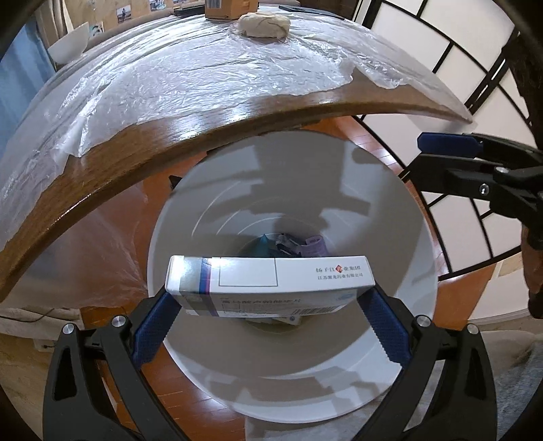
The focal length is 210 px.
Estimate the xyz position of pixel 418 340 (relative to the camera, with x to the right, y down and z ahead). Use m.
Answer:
(0.057, 0.045, 0.055)

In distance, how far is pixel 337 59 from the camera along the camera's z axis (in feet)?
0.417

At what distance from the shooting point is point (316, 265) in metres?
0.086

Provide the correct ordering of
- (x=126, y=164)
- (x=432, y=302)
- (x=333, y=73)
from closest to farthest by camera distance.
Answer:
(x=126, y=164) < (x=333, y=73) < (x=432, y=302)

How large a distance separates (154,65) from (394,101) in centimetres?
17.7

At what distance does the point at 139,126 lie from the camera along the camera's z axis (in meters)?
0.079

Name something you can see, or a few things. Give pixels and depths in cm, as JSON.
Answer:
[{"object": "white medicine box", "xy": [271, 277], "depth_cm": 8.1}]

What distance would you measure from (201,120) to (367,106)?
99mm

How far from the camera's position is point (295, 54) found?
12.1 cm

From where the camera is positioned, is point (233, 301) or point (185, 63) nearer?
point (233, 301)

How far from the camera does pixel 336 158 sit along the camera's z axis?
0.174m

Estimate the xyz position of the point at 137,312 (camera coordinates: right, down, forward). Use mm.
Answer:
(-54, 37, 68)

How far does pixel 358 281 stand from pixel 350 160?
127mm

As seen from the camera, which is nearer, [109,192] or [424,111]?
[109,192]

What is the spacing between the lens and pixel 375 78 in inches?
4.80

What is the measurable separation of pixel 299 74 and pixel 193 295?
135 millimetres

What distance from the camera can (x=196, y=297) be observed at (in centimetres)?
7.7

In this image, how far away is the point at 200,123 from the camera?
8.2 cm
